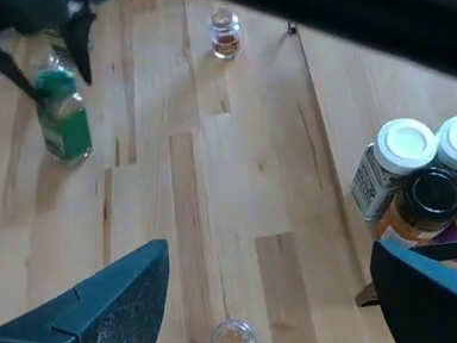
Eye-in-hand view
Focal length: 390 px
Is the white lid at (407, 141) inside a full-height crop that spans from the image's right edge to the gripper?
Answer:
Yes.
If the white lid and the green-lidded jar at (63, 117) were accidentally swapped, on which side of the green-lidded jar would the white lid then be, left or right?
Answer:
Left.
